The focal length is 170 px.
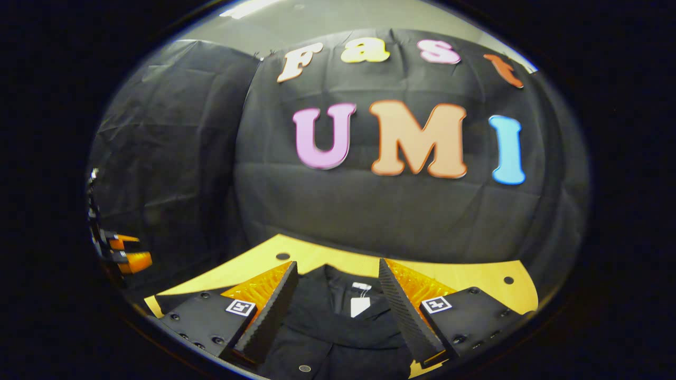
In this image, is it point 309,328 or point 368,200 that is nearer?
point 309,328

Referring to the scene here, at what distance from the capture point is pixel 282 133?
72.1 cm

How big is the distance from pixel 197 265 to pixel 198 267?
0.71 inches

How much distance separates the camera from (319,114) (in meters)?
0.628

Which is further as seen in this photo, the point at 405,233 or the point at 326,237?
the point at 326,237

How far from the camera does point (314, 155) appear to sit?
67.8 cm

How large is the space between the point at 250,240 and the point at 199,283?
2.177 feet

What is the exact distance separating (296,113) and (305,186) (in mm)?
387

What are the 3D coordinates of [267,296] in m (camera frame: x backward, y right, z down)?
(-0.086, -0.040, 0.061)

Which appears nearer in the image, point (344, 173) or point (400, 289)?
point (400, 289)

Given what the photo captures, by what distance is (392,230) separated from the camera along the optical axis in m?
0.611

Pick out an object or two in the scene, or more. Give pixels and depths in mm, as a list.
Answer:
- square marker [436,304]: 61 mm

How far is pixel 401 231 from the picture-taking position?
1.961ft

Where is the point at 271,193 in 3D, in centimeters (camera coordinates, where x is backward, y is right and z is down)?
(-82.1, -31.3, -7.2)

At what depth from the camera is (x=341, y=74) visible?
54.4 cm

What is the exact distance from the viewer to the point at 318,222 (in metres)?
0.735

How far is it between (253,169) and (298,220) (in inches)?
16.06

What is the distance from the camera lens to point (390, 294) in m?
0.104
